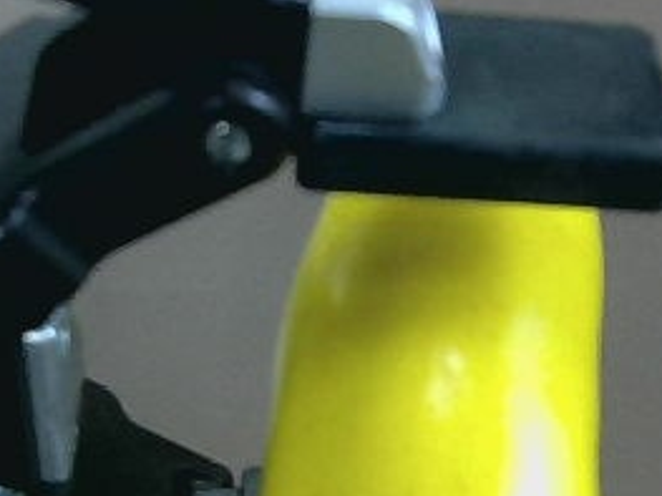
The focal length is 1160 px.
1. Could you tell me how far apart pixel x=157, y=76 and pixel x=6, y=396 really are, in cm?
About 4.9 centimeters
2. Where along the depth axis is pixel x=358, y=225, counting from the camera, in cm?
About 14.3 centimeters
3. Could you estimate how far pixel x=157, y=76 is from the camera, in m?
About 0.101 meters
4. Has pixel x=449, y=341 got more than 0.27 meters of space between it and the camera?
No
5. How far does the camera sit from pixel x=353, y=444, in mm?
About 128 millimeters
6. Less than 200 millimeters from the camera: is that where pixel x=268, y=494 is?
Yes
